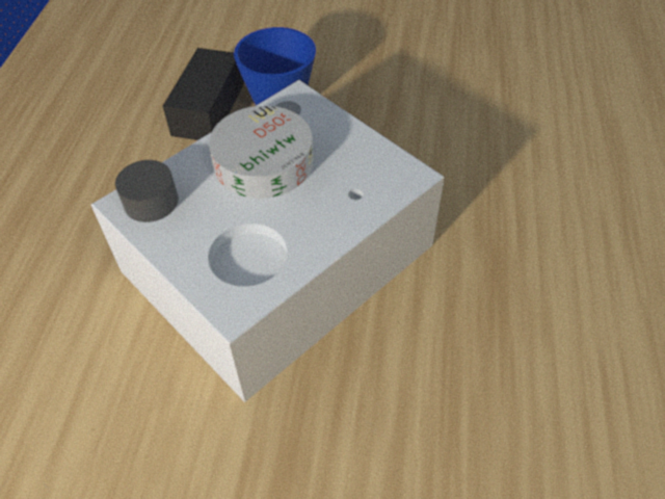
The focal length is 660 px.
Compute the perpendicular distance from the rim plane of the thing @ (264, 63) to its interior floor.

approx. 4 centimeters

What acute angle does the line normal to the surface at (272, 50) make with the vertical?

approx. 77°

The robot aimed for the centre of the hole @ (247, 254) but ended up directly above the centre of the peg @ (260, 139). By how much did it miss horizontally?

approx. 6 centimeters

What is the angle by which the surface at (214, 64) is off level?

approx. 0°

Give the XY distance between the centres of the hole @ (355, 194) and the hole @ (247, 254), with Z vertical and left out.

approx. 7 centimeters

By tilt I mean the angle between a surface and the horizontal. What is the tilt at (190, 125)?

approx. 90°

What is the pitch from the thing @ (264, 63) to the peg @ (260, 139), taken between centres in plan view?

approx. 12 centimeters

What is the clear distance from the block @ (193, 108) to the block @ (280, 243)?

approx. 5 centimeters

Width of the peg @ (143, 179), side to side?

approx. 3 centimeters

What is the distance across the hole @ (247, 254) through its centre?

approx. 4 centimeters

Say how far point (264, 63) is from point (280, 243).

approx. 19 centimeters

